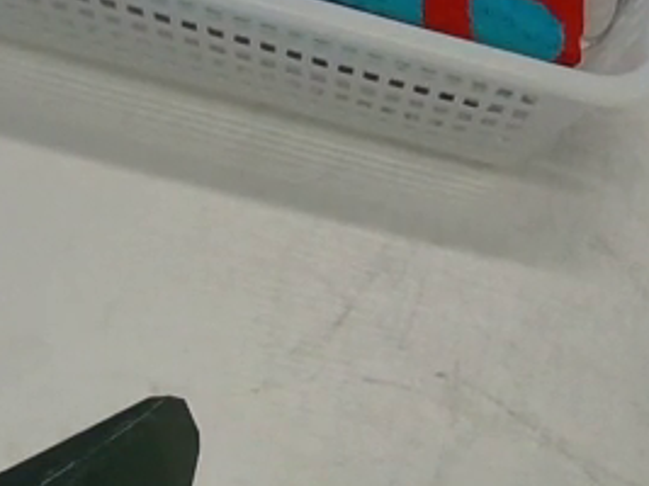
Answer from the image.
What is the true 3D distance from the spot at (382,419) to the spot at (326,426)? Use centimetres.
About 2.3 cm.
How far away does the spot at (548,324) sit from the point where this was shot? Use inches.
16.2 in or so.
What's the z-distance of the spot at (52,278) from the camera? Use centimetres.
About 39.8 cm from the camera.
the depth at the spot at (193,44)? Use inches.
16.1 in or so.
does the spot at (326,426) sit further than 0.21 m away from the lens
Yes.
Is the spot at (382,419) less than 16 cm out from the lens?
No.
